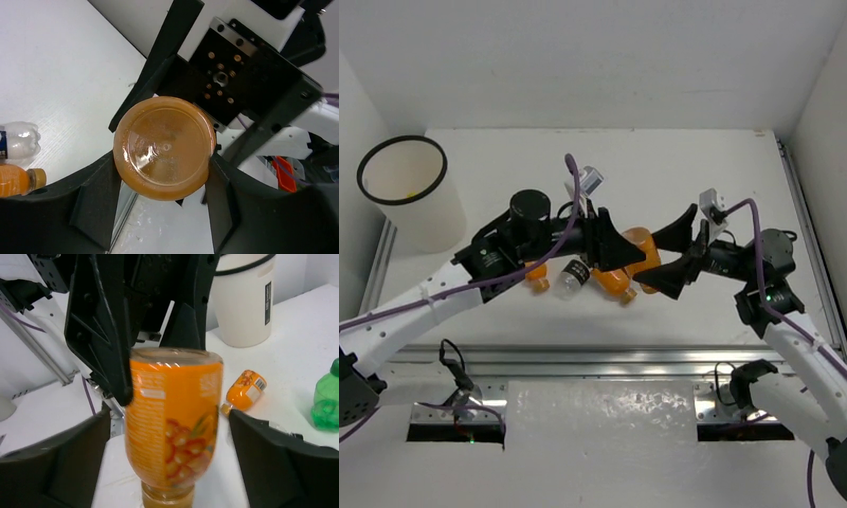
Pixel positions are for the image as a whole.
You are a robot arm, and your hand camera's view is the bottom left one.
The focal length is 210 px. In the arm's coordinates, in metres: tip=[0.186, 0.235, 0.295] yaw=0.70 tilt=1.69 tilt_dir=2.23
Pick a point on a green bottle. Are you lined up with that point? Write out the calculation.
Green bottle: at (326, 399)
Going straight down, the gripper lands at: (169, 415)
Error right in the picture ≈ 0.214 m
Error up in the picture ≈ 0.150 m
Picture right, in the arm's axes = (cos(yaw), sin(yaw)) = (cos(0.70), sin(0.70)) = (0.765, 0.644)
Picture up, in the arm's axes = (-sin(yaw), cos(yaw)) = (-0.644, 0.765)
Move = error right · picture right + error up · picture up = 0.214 · (0.765, 0.644) + 0.150 · (-0.644, 0.765) = (0.067, 0.253) m
New position = tip + move = (0.186, 0.235) + (0.067, 0.253) = (0.253, 0.488) m
Length of the move = √(0.067² + 0.253²) = 0.262 m
Lined up (within 0.02 m)? 0.262 ≥ 0.02, so no
